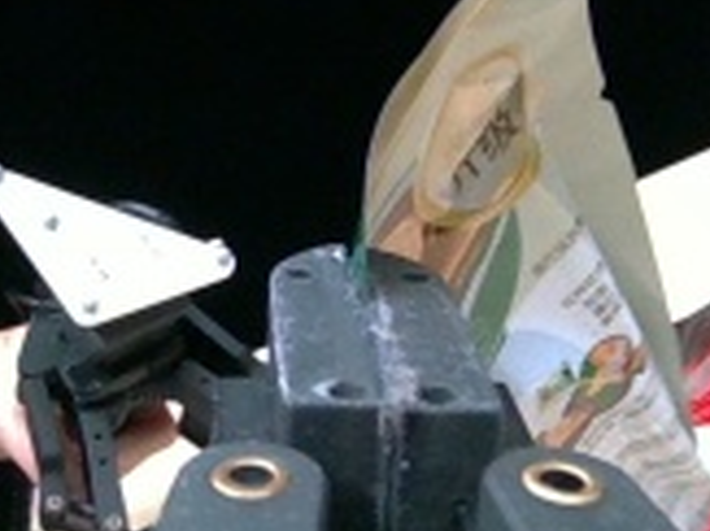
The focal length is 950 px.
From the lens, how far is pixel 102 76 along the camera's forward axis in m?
1.102

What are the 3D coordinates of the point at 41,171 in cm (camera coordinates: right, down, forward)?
(-38.1, -11.4, 111.3)

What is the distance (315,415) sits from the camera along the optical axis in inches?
3.13

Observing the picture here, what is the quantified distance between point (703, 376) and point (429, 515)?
22.8cm

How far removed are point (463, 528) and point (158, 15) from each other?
1101 mm

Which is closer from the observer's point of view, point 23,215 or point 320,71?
point 23,215

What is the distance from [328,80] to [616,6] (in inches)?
16.67

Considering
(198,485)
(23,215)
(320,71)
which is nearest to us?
(198,485)

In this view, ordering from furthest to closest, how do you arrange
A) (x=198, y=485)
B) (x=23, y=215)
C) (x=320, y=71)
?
(x=320, y=71) > (x=23, y=215) > (x=198, y=485)

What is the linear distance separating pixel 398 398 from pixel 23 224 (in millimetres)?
263

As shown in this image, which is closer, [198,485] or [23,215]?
[198,485]

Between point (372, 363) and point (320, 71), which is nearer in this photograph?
point (372, 363)

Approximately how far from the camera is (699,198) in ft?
2.150

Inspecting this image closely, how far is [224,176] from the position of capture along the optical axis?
3.936 feet

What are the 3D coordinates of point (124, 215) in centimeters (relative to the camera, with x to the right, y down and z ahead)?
(-8.4, -1.8, 33.8)

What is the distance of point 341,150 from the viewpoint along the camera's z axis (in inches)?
49.08

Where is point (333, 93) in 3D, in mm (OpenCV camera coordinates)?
(-31, -221, 1218)

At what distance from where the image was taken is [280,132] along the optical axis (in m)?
1.208

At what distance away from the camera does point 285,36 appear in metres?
1.171

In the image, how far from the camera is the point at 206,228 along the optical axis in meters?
1.212

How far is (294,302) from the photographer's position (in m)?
0.099

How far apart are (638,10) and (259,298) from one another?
65.4 cm
